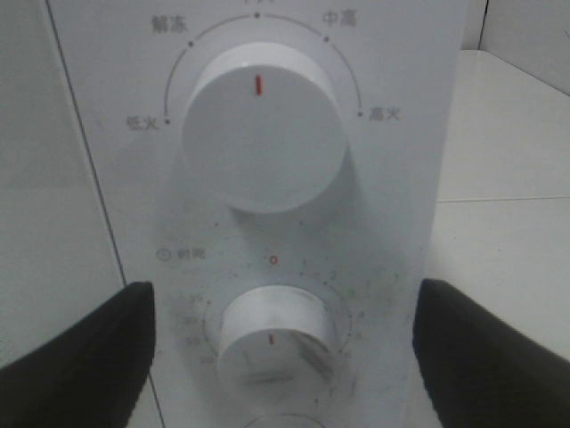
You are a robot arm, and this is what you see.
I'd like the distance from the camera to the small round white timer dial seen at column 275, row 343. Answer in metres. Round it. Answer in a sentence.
Relative to the camera, the small round white timer dial seen at column 275, row 343 sits at a depth of 0.13 metres.

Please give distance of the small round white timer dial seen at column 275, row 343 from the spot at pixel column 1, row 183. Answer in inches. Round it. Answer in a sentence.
The vector from the small round white timer dial seen at column 275, row 343 to the spot at pixel column 1, row 183 has a length of 3 inches.

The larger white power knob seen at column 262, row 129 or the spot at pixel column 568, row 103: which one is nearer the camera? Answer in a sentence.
Looking at the larger white power knob seen at column 262, row 129 and the spot at pixel column 568, row 103, the camera sits closer to the larger white power knob seen at column 262, row 129.

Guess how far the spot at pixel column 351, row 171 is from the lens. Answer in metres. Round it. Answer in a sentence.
The spot at pixel column 351, row 171 has a depth from the camera of 0.12 metres.

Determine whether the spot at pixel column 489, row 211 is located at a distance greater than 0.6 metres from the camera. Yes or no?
no

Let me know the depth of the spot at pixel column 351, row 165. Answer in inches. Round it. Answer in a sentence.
The distance between the lens and the spot at pixel column 351, row 165 is 5 inches.

